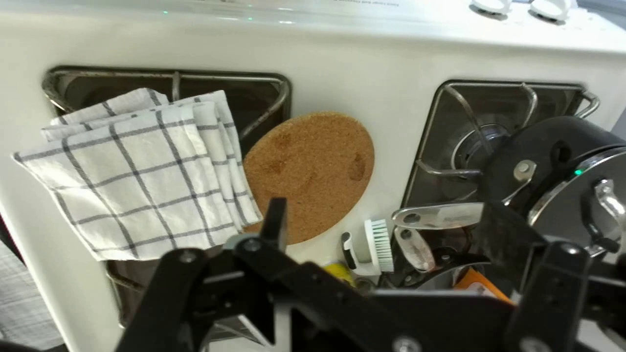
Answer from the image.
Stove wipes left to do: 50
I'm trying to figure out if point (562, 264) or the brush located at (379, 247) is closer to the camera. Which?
point (562, 264)

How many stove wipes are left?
There are 50 stove wipes left to do.

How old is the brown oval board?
Can't tell from the photo.

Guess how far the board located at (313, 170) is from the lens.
around 36.9 cm

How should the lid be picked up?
Grip its metal handle.

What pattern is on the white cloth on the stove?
The white cloth has a dark grid check pattern.

